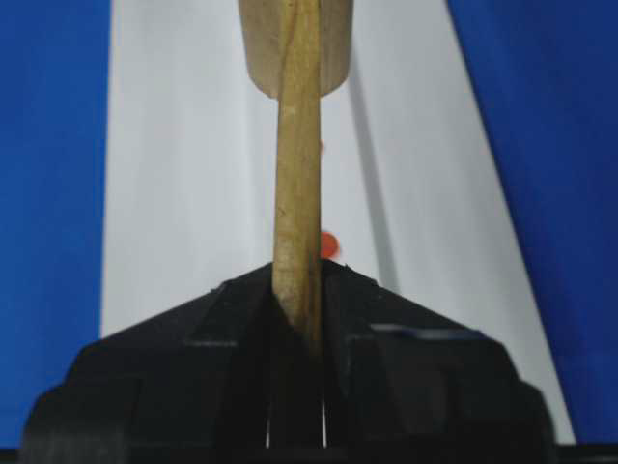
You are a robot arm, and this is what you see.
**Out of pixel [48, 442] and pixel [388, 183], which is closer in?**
Pixel [48, 442] is in front.

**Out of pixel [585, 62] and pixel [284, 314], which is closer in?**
Pixel [284, 314] is in front.

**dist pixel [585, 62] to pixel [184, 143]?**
Around 27.9 centimetres, point to point.

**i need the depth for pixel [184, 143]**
Around 37.5 centimetres.

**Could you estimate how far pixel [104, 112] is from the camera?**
It's roughly 38.3 centimetres from the lens.

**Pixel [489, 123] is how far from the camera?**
Approximately 40.1 centimetres.

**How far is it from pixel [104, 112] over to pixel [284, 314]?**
Looks like 29.9 centimetres.

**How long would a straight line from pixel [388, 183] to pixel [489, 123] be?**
Straight line: 8.5 centimetres.

